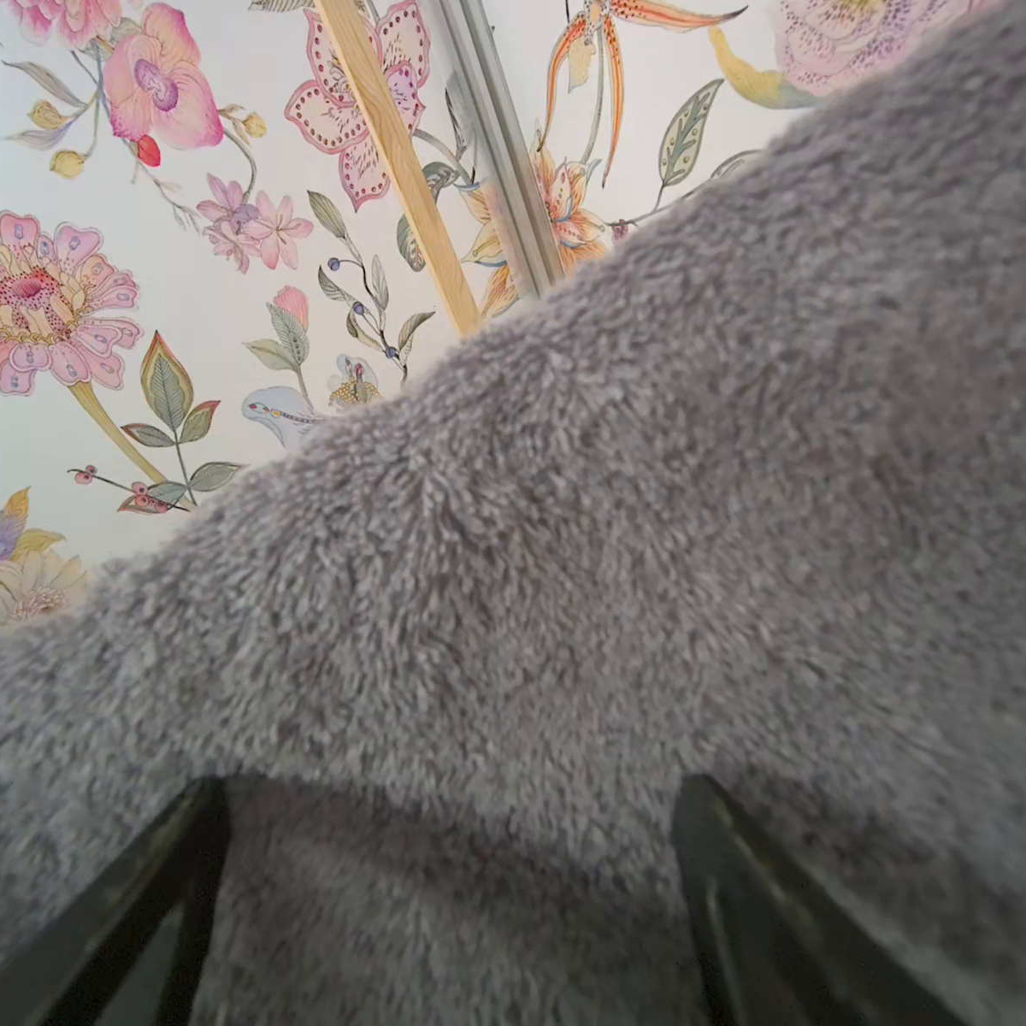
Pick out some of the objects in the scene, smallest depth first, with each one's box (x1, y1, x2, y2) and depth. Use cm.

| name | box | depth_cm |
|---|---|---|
| wooden pole | [315, 0, 480, 337] | 42.5 |
| gray metal pole | [437, 0, 563, 297] | 58.0 |

